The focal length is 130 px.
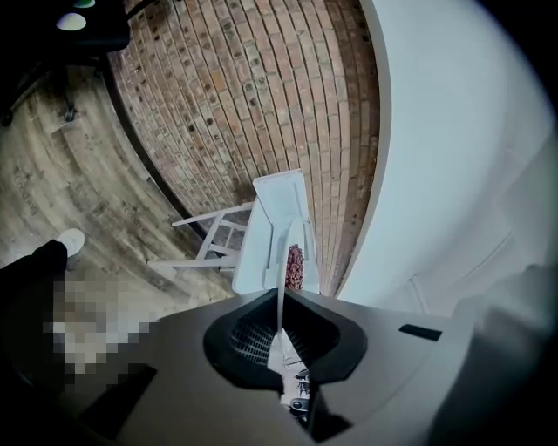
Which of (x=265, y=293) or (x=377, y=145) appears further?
(x=377, y=145)

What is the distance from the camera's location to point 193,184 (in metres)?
0.780

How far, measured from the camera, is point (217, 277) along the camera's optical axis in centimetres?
127.6

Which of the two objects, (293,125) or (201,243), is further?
(201,243)

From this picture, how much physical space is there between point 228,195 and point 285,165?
0.426 metres

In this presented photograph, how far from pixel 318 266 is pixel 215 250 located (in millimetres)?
1295

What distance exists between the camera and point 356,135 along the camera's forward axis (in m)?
0.560

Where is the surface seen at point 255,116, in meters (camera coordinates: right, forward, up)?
(-0.116, 0.525, 0.525)

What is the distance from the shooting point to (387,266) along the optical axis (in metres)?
1.264

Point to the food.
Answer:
(296, 266)

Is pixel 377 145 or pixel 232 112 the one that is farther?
pixel 377 145

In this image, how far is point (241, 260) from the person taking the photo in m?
0.436

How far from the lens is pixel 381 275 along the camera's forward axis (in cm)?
144.5

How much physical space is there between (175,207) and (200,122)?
27.49 inches

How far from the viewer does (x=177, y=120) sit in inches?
19.23

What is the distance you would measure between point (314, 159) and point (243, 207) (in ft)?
1.584

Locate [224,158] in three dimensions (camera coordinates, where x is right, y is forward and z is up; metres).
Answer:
(-0.308, 0.666, 0.377)

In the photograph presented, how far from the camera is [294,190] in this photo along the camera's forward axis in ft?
2.176
